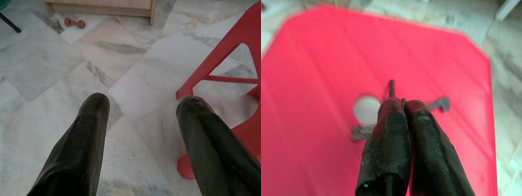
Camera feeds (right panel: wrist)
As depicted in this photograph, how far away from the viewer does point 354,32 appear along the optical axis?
19.5 centimetres

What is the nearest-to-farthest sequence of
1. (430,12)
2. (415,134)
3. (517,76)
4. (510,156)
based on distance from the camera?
(415,134), (510,156), (517,76), (430,12)

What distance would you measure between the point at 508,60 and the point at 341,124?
0.893 metres

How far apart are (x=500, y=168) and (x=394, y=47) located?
0.646 m

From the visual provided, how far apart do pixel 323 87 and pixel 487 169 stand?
176 millimetres

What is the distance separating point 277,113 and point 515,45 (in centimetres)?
101.2

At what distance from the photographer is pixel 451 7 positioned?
0.867 meters

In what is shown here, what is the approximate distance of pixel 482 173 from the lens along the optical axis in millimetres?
150

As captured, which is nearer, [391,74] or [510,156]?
[391,74]

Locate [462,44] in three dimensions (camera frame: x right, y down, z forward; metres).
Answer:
(0.090, -0.063, 0.205)

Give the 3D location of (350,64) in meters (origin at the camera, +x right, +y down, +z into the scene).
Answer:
(-0.043, -0.033, 0.178)

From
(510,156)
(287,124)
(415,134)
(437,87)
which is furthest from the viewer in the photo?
(510,156)

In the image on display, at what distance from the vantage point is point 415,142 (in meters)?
0.061

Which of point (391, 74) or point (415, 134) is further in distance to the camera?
point (391, 74)

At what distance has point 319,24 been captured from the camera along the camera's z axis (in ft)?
0.646

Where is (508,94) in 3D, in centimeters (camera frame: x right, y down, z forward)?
(50.9, -0.1, 70.6)

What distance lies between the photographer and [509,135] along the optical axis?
0.639 m

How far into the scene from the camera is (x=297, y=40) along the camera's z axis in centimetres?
19.0

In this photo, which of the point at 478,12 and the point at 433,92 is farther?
the point at 478,12

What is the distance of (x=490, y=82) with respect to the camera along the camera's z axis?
191 millimetres

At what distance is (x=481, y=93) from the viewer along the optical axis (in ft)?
0.598

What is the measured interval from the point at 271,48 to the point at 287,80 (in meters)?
0.047

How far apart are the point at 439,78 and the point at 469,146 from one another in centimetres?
7.6
